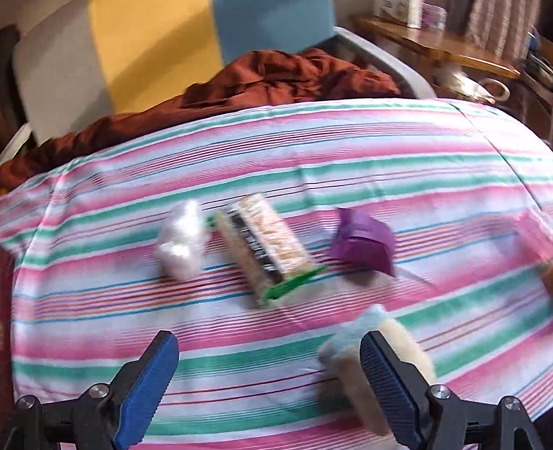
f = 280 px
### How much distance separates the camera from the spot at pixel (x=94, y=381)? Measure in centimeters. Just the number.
16.8

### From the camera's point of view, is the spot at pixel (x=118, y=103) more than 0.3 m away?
Yes

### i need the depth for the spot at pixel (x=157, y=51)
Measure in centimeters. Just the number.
69.2

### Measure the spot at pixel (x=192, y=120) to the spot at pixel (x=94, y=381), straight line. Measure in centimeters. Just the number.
37.5

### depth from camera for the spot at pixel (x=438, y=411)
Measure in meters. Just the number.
0.057

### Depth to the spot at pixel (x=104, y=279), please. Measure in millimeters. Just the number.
231

